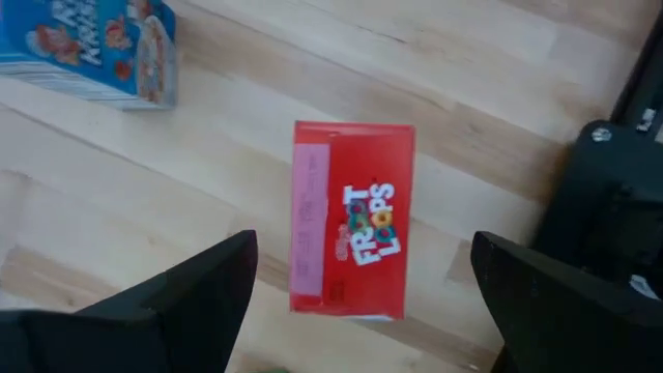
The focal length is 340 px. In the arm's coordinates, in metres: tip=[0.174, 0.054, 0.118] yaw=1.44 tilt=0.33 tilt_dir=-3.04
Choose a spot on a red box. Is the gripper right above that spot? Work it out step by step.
Red box: pixel (352, 220)
Where the gripper would land: (367, 238)
Gap right in the image ~ -0.006 m
Gap up in the image ~ 0.007 m
Image right, in the arm's axes = (cos(yaw), sin(yaw)) = (cos(1.44), sin(1.44)) = (0.130, 0.991)
Image up, in the arm's axes = (-sin(yaw), cos(yaw)) = (-0.991, 0.130)
Move = gap right * image right + gap up * image up = -0.006 * (0.130, 0.991) + 0.007 * (-0.991, 0.130) = (-0.008, -0.005) m
Goal = tip + move = (0.174, 0.054) + (-0.008, -0.005) = (0.166, 0.049) m
Distance to move = sqrt((-0.008)**2 + (-0.005)**2) = 0.009 m
Lined up (within 0.02 m)? 0.009 < 0.02, so yes
